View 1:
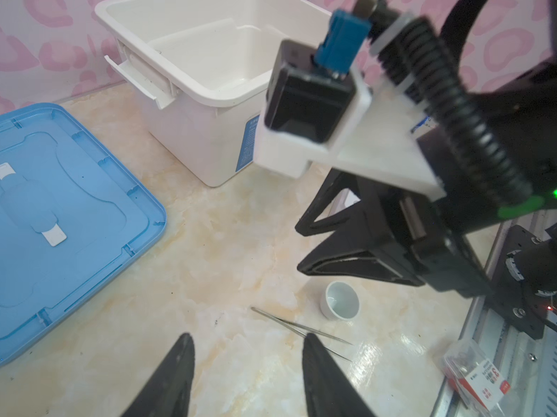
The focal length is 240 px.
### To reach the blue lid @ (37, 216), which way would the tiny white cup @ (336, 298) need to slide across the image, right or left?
Left

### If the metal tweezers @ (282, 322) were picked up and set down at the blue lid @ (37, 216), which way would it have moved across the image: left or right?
Left

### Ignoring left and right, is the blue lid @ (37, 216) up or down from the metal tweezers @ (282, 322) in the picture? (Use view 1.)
Up

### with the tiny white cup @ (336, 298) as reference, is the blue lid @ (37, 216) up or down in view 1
Up

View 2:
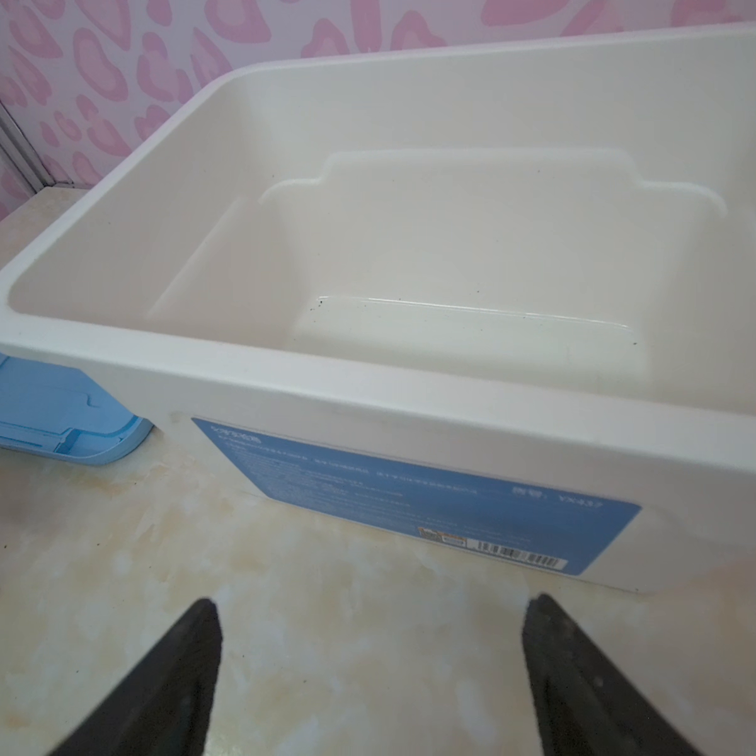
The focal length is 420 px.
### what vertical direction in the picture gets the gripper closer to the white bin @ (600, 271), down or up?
Up

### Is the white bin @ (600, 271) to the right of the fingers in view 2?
Yes

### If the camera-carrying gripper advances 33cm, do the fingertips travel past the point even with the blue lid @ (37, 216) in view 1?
Yes

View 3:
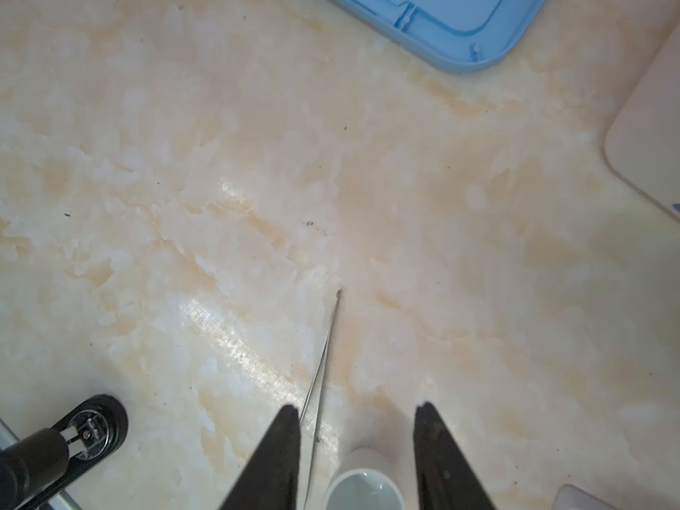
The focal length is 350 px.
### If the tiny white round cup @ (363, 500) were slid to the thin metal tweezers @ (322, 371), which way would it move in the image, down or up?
Up

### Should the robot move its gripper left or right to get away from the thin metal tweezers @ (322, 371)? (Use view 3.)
Right

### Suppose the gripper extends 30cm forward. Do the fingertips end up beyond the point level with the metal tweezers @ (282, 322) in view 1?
Yes

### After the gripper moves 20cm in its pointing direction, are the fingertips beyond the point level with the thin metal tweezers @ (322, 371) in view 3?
Yes

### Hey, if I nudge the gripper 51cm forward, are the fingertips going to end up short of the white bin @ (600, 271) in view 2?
No

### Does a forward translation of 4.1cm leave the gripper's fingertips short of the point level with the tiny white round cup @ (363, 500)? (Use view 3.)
Yes

